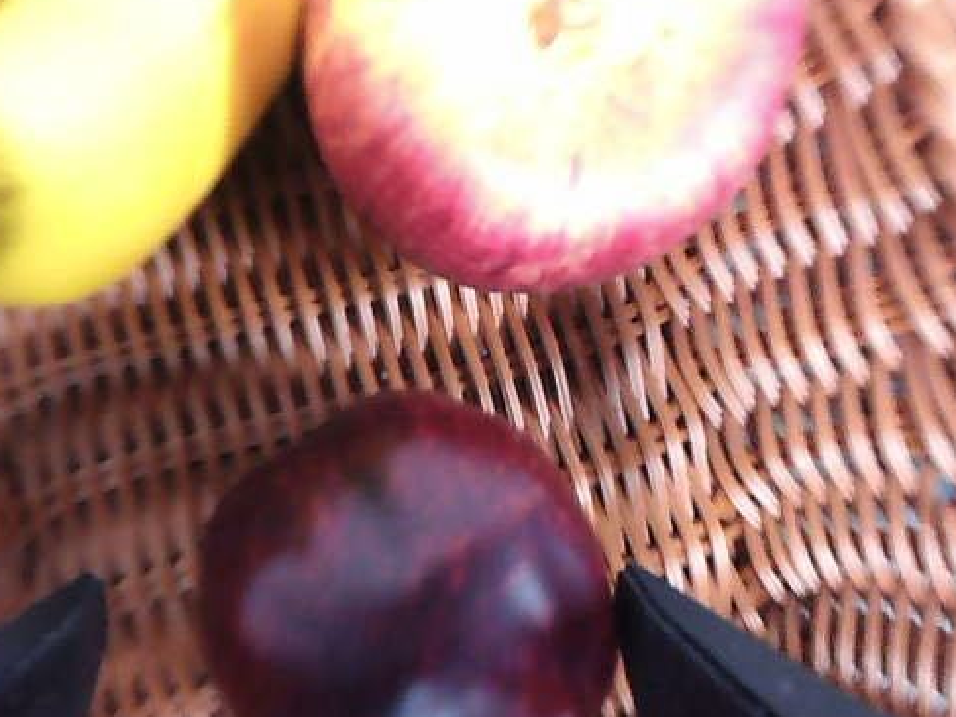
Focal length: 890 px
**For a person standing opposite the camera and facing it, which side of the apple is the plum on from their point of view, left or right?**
right

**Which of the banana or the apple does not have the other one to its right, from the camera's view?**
the apple

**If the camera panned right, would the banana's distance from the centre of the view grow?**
yes

